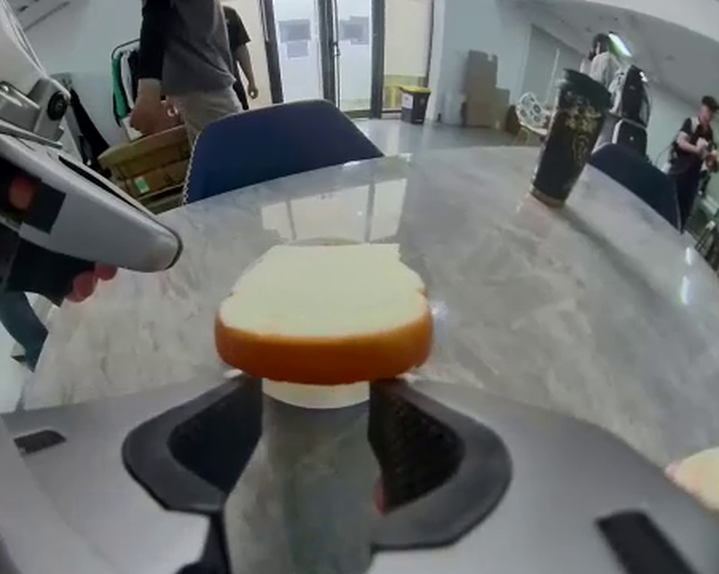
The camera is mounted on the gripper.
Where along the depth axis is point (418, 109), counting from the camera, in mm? Around 3079 mm.
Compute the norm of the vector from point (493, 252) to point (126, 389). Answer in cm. I get 35.4 cm.
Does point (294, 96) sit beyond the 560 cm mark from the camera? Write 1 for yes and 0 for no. 0
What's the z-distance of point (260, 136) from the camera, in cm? I'd estimate 31.2 cm.
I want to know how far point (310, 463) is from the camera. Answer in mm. It's roughly 124 mm from the lens.
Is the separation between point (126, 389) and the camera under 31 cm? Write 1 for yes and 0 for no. 1
